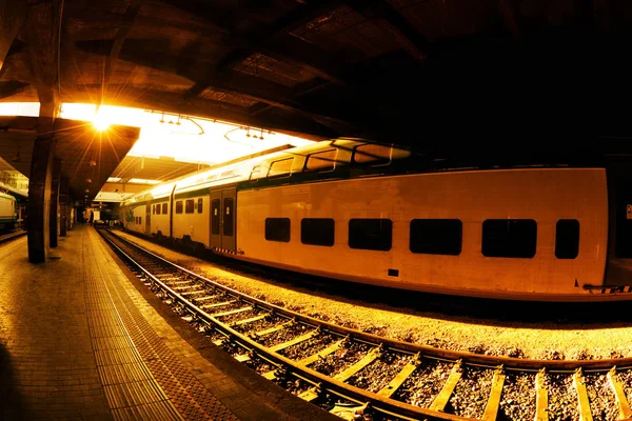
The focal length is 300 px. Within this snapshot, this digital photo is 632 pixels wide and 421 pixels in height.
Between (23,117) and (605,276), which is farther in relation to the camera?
(23,117)

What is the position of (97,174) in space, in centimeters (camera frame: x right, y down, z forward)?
(-1783, -296, 2431)

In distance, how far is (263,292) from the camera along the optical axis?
807cm

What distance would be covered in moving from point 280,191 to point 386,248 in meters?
3.63

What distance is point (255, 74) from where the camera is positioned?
29.7ft

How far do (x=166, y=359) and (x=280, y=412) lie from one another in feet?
5.81

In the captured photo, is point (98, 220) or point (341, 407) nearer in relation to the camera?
point (341, 407)

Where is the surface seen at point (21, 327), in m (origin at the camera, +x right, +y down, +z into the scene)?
(-4.36, 1.74, 4.42)

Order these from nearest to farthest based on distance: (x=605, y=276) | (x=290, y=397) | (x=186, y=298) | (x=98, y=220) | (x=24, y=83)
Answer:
(x=290, y=397), (x=605, y=276), (x=186, y=298), (x=24, y=83), (x=98, y=220)

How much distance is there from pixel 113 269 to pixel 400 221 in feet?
29.0

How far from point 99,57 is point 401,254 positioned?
9.30m

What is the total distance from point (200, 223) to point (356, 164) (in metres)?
8.22

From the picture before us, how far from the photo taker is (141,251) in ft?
50.5

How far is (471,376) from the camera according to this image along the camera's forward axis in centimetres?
411

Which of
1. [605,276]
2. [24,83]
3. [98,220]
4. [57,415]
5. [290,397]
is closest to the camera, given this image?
[57,415]

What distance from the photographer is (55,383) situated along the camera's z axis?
309 centimetres

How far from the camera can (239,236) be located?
405 inches

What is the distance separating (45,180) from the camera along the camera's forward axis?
10.0m

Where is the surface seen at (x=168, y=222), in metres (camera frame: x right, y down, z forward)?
(-8.21, 0.67, 16.53)

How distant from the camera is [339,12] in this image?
6.28 metres

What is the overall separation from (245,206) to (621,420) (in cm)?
914

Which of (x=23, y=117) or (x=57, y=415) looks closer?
(x=57, y=415)

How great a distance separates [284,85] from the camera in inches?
391
